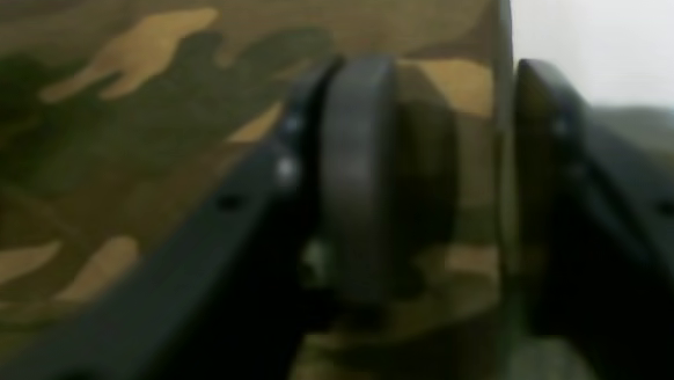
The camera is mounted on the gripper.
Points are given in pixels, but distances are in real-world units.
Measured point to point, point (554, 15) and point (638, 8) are 1.7cm apart.
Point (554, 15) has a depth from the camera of 12.7cm.
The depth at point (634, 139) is 12.6cm.
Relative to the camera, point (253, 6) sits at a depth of 13.8cm.
